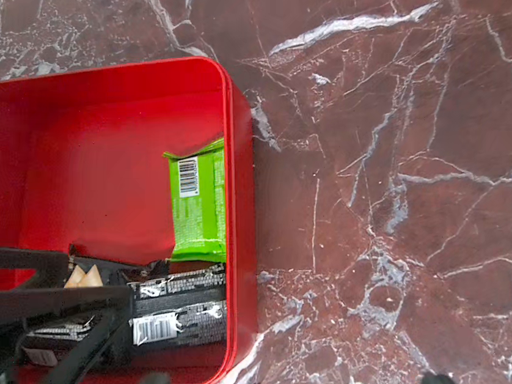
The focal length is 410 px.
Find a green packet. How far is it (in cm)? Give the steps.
Pixel: (194, 172)
Endpoints: (194, 153), (198, 259)
Span in the image = sqrt((198 - 194)^2 + (259 - 153)^2) = 106 px
Physical span: about 6.9 cm
Depth = focal length * physical span / span in the image = 410 * 6.9 / 106 = 26.7 cm
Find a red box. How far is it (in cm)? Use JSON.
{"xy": [64, 167], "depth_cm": 32.6}
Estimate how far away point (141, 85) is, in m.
0.301
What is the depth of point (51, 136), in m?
0.334
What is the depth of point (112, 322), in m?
0.204
